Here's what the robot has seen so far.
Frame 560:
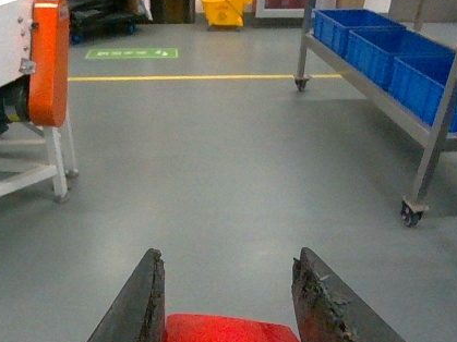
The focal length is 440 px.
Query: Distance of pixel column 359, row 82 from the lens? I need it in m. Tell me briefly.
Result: 2.17 m from the camera.
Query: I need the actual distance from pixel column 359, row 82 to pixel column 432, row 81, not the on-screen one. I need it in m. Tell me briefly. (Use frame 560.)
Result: Looks like 0.50 m.
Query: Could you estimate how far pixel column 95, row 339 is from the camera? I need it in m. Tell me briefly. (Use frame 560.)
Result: The depth is 0.07 m.
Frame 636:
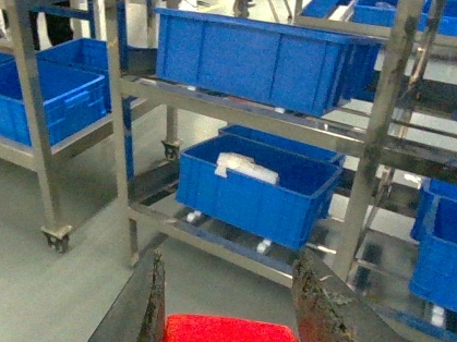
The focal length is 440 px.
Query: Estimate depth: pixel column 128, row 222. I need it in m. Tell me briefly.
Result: Estimated at 1.37 m.
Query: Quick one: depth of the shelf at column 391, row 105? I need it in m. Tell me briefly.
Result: I'd say 0.83 m.
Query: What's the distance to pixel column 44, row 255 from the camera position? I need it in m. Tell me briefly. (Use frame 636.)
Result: Roughly 1.51 m from the viewpoint.
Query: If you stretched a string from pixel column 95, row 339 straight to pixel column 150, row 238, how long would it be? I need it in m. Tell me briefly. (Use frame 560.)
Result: Somewhere around 1.64 m.
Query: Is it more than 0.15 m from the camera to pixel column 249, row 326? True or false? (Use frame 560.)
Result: False
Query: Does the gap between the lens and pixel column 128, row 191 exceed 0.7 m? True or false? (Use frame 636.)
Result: True
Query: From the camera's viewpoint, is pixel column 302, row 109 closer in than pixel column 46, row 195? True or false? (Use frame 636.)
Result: True
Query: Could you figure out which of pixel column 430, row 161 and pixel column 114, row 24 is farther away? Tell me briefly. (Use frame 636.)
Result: Pixel column 114, row 24, by depth.
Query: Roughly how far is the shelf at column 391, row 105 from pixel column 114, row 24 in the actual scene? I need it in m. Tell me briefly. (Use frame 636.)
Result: Around 0.66 m.
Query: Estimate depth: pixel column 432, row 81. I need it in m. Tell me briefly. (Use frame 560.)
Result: Depth: 1.70 m.
